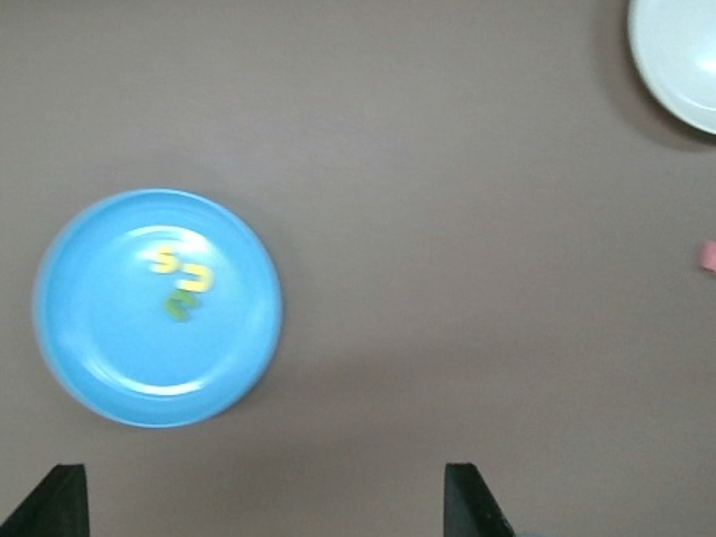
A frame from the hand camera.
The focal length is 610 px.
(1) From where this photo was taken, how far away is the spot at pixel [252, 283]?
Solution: 51.1 cm
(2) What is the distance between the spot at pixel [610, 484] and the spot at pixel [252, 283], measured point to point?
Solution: 36.8 cm
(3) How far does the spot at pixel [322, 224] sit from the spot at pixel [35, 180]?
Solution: 25.2 cm
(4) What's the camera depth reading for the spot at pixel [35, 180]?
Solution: 49.8 cm
